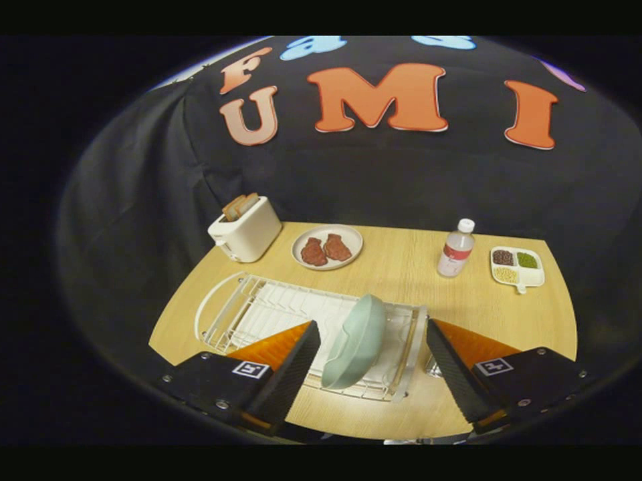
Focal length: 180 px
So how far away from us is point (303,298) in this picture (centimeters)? Around 43.2 centimetres
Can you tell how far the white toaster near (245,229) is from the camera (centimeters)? Around 50.6 centimetres
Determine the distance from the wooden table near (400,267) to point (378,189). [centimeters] Around 22.9 centimetres
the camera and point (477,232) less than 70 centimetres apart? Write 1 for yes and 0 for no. 1
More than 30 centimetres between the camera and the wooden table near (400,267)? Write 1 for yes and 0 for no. 1
